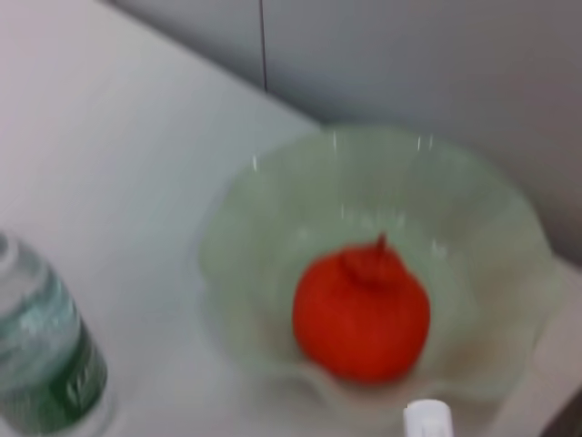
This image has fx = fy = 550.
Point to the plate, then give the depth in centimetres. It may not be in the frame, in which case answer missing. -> [274, 209], 39 cm
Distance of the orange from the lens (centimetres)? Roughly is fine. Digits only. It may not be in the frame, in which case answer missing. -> 31
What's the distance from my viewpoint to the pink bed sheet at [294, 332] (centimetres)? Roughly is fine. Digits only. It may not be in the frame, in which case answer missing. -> missing
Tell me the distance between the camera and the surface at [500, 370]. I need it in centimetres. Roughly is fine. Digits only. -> 30
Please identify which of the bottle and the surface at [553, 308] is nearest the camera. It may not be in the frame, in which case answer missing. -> bottle
